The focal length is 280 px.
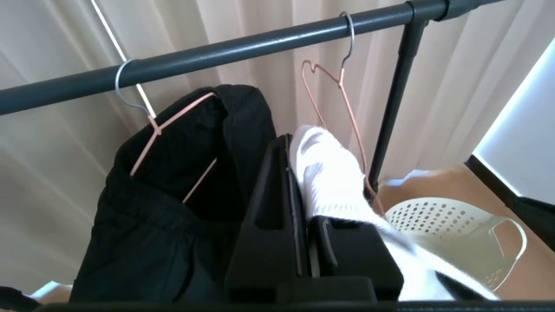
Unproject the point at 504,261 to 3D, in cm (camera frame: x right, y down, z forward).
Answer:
(76.1, 34.8, 92.2)

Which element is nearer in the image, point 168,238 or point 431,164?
point 168,238

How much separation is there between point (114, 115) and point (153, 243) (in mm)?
471

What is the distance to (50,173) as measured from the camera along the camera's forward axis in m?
0.761

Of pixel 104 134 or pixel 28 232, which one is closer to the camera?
pixel 104 134

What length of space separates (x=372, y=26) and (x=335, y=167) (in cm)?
28.3

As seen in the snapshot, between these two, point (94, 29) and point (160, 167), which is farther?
point (94, 29)

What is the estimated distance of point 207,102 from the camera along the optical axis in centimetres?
43.1

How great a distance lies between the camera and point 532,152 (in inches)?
45.97

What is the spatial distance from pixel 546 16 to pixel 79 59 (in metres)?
1.379

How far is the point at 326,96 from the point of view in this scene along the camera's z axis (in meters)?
0.951

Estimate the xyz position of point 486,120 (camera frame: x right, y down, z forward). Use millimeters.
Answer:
(963, -165, 1270)

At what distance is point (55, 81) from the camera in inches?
11.35

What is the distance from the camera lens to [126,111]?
0.700 meters

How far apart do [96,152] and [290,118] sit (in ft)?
1.852

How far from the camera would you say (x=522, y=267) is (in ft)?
3.852

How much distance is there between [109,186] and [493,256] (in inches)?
47.24

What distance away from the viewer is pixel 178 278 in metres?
0.376

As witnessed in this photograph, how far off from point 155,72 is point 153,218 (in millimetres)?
177

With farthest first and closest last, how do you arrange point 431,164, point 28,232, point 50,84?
point 431,164, point 28,232, point 50,84

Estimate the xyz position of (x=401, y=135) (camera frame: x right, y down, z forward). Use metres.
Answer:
(0.543, -0.088, 1.198)

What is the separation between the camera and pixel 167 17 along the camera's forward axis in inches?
24.37

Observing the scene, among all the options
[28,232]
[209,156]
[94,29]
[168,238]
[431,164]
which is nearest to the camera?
[168,238]
